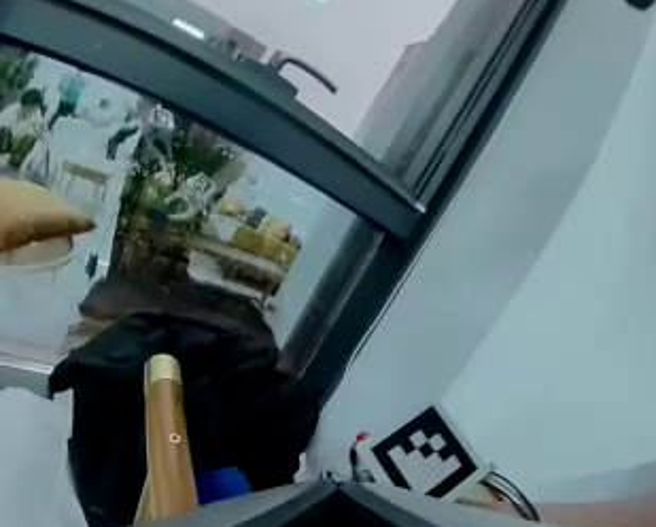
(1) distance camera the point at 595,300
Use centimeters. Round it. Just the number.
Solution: 44
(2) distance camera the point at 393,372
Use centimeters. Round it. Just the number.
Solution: 66
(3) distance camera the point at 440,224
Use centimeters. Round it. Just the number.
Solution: 71
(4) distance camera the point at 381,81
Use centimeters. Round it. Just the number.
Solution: 61
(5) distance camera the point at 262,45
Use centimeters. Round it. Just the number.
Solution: 49
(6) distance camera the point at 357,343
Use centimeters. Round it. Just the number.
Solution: 75
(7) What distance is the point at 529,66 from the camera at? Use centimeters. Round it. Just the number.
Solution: 66
